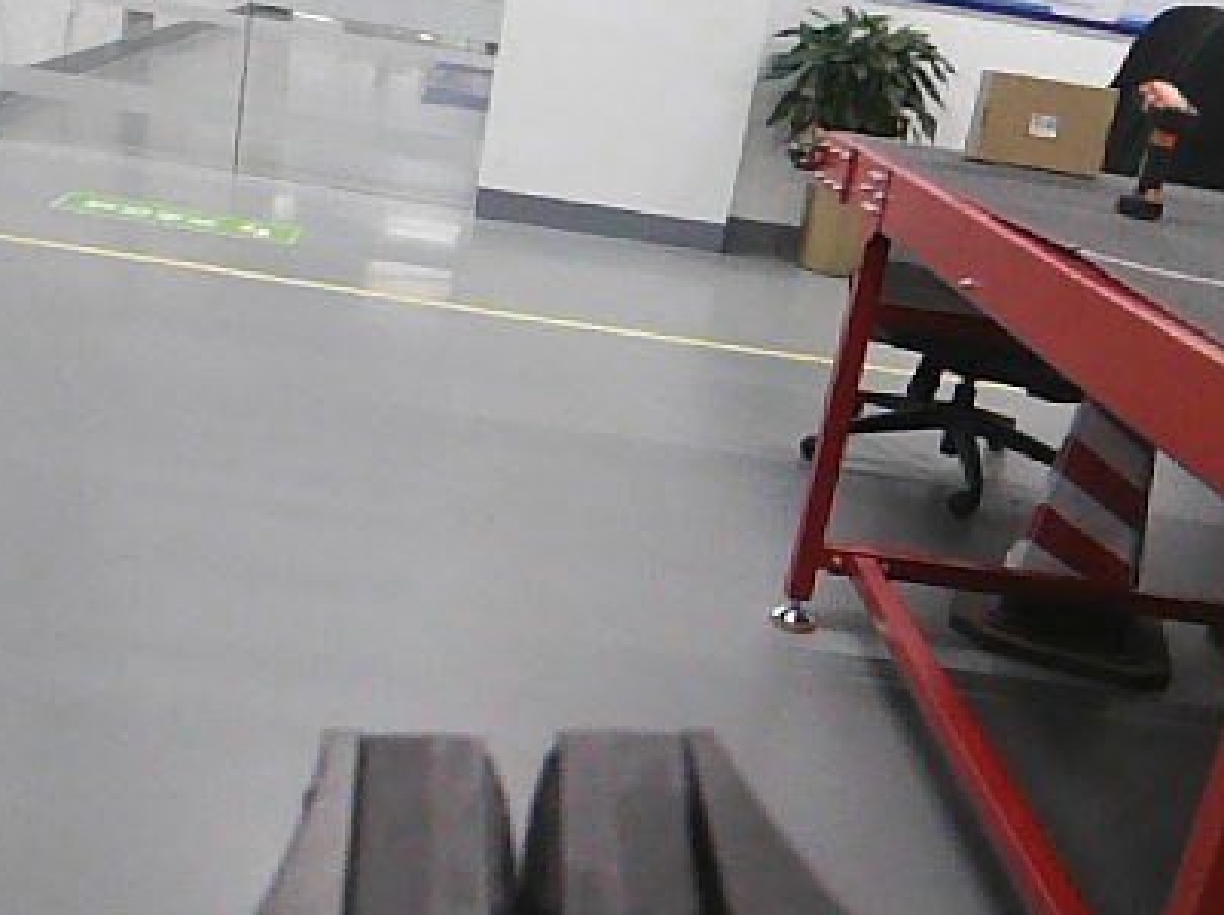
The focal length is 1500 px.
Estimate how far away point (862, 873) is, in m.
1.82
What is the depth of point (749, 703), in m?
2.19
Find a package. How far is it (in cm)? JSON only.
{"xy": [1030, 123], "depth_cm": 256.0}
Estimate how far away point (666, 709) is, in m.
2.14
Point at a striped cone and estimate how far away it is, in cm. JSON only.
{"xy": [1085, 529], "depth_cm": 245.2}
